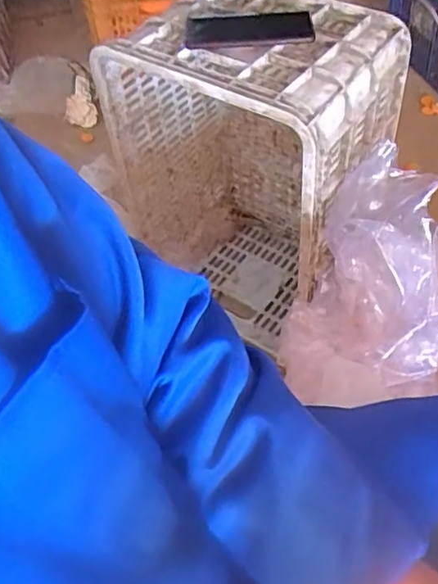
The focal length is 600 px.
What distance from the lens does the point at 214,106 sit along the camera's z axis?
1054 millimetres

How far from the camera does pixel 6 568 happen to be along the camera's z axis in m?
0.214

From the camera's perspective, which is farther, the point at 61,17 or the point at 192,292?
the point at 61,17

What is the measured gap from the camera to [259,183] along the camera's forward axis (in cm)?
116.9

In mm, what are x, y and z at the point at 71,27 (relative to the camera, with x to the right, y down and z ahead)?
(-438, -789, 1791)

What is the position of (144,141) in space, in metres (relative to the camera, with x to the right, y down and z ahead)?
(-0.119, -0.242, 0.963)

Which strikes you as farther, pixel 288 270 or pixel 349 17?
pixel 288 270

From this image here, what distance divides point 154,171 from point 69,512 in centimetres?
82.4

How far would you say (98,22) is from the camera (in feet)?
4.836

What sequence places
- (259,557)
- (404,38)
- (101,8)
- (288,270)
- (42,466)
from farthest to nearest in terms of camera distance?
(101,8) > (288,270) > (404,38) > (259,557) > (42,466)

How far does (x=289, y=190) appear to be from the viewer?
112.9 cm

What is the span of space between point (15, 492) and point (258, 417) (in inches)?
6.61

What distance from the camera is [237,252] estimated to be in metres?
1.206

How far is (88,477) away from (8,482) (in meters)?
0.035

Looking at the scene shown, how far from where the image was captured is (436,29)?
4.349 ft

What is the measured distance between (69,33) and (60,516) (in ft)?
5.993

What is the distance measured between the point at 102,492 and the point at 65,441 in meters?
0.030

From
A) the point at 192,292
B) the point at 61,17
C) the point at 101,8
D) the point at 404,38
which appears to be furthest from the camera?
the point at 61,17

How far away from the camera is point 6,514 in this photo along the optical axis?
0.220 meters

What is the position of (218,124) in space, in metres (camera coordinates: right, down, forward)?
(-0.001, -0.310, 1.105)

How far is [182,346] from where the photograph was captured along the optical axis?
0.378 metres

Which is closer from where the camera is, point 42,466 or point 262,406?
point 42,466

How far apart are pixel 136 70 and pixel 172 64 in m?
0.128
